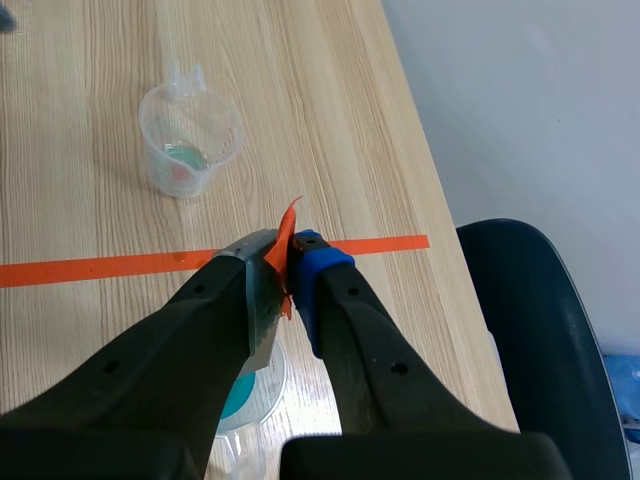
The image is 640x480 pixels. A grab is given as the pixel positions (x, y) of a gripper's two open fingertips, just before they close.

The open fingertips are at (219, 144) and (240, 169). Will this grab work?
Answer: Yes

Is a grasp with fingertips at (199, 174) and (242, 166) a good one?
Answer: No

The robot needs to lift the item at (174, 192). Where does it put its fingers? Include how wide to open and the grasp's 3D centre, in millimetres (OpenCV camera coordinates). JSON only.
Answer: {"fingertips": [[217, 149], [245, 159]], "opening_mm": 29, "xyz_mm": [-96, -85, 399]}

